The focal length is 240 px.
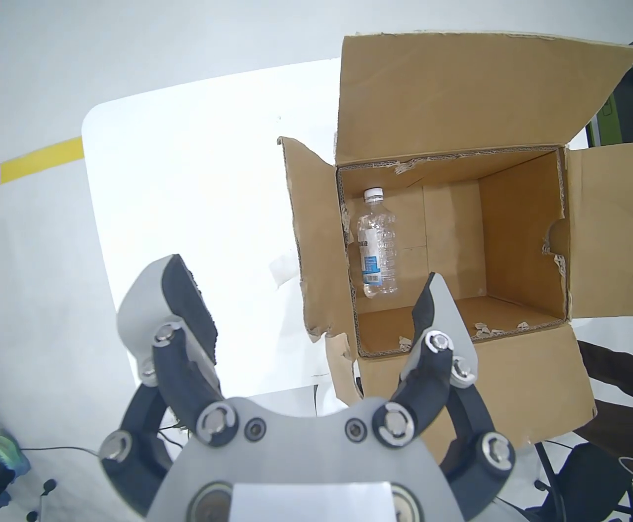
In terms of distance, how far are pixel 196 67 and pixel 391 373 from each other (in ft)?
4.32

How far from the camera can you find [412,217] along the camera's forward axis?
17.20 inches

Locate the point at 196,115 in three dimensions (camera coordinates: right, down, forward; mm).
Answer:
(-202, -265, 413)

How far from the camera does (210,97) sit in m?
0.41

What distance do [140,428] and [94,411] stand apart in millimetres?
1525

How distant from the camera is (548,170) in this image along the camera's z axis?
29.7 cm

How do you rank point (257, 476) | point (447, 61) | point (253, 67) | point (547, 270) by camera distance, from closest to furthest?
point (257, 476) → point (447, 61) → point (547, 270) → point (253, 67)

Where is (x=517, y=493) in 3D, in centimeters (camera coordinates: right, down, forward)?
(118.2, 130.2, 115.4)

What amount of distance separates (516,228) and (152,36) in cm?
149.0

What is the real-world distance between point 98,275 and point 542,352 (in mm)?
1454

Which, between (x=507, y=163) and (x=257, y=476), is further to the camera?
(x=507, y=163)

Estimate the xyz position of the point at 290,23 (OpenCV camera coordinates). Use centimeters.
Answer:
(-7.7, -103.4, 96.0)

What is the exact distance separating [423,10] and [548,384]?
4.939ft

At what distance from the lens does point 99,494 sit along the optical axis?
106.0 centimetres

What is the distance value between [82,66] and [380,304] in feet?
5.14

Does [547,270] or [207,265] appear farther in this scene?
[207,265]

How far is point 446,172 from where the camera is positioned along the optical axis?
0.36 metres

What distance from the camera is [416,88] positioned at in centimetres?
20.0

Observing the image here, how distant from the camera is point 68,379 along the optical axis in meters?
1.03

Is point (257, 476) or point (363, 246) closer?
point (257, 476)

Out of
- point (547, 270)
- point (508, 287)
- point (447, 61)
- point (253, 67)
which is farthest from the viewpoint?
point (253, 67)

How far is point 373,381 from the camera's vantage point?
28.3cm

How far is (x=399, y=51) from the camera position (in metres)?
0.17
